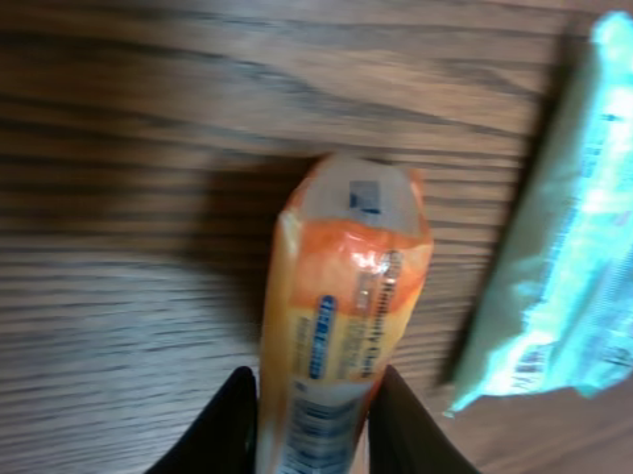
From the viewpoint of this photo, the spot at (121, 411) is 12cm away.
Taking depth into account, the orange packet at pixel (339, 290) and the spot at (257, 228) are 5cm apart.
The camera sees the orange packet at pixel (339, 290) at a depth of 7cm.
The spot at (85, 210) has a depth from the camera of 10cm.
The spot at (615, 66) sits 11cm from the camera.
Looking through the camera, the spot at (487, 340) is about 15cm away.
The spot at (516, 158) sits 13cm from the camera.
